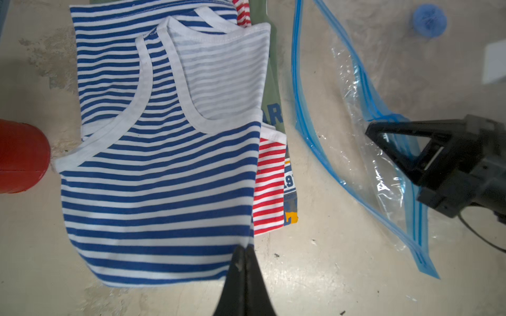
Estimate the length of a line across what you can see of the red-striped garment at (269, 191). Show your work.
Real size: about 11.9 cm
Edges: (268, 231), (271, 126)
Size in pixels = sqrt((271 - 268)^2 + (231 - 126)^2) = 105 px
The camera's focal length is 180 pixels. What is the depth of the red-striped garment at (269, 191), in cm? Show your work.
Distance = focal length * real size / size in pixels = 180 * 11.9 / 105 = 20.4 cm
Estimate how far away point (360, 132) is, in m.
0.263
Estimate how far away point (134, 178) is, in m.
0.190
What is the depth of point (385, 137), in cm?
22.3
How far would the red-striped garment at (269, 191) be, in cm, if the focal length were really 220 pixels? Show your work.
Distance = focal length * real size / size in pixels = 220 * 11.9 / 105 = 24.9 cm
